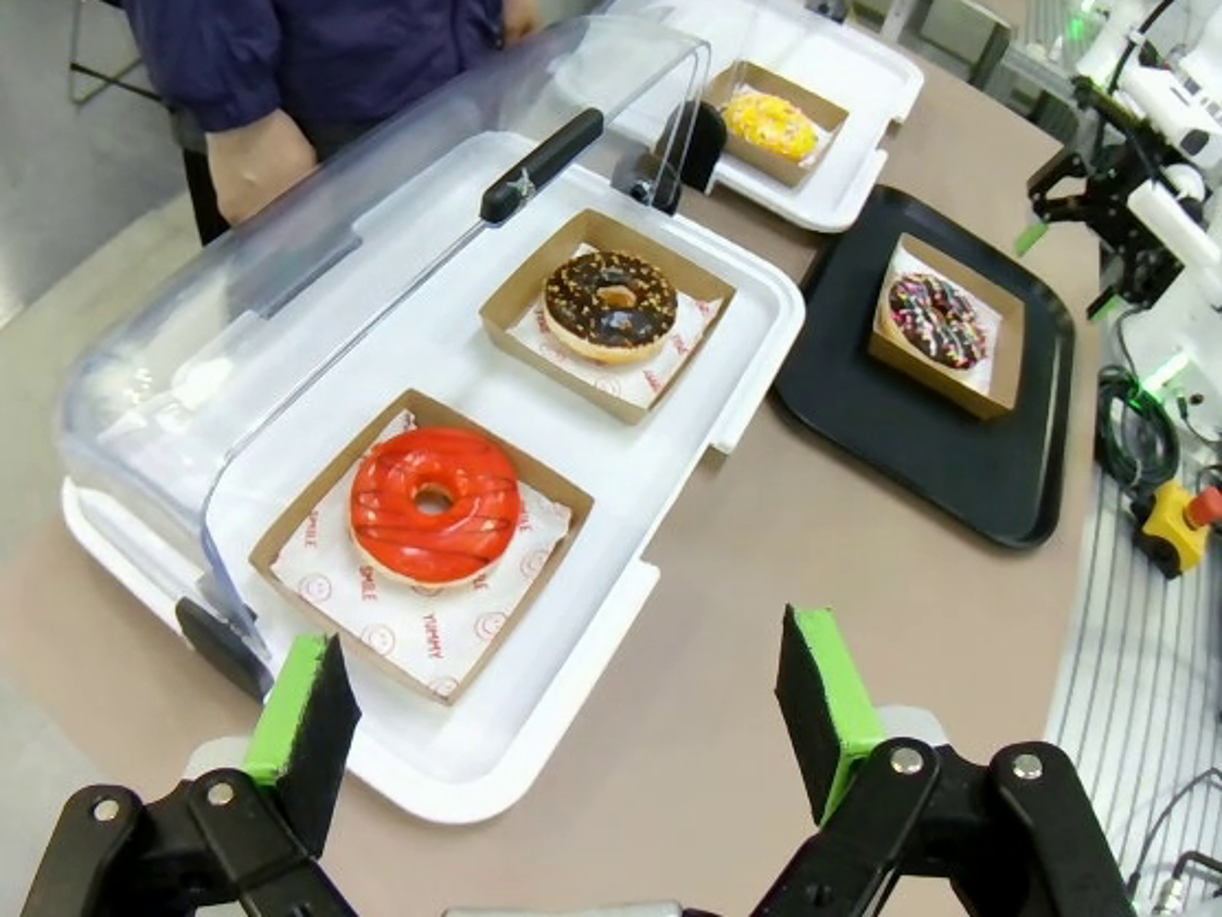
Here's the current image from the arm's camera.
Turning the picture a quarter turn counterclockwise, is the red-glazed donut at pixel (428, 549) then below or above the yellow sprinkled donut at pixel (766, 121)?
Below
After releasing the yellow sprinkled donut at pixel (766, 121), which way in the camera image should the wrist move to get to the red-glazed donut at pixel (428, 549), left or right?
Left
